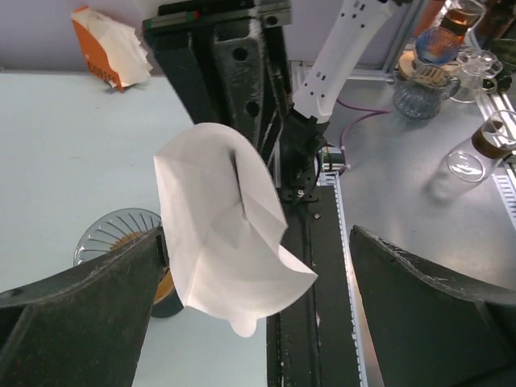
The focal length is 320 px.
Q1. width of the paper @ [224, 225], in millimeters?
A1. 59 millimeters

